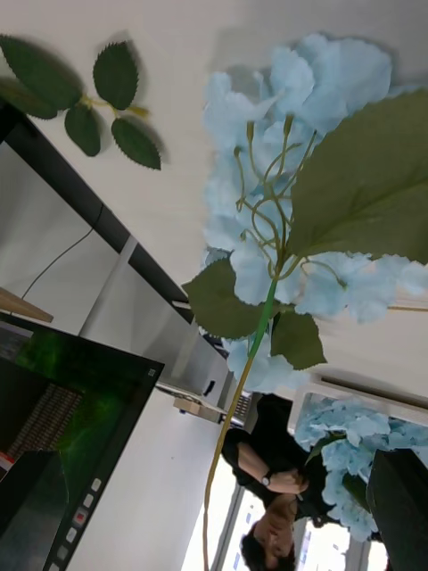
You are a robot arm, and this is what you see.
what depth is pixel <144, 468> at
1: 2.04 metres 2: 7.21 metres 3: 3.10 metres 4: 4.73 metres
3: 3.10 metres
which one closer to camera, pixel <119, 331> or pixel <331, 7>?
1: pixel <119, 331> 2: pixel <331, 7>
2: pixel <331, 7>
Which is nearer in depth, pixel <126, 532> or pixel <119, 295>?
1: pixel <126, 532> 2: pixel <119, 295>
2: pixel <119, 295>
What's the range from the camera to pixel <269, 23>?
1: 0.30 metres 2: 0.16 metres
2: 0.16 metres
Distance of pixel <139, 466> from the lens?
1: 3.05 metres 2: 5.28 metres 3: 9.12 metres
1: 3.05 metres
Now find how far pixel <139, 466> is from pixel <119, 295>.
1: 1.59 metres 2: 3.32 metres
1: 1.59 metres
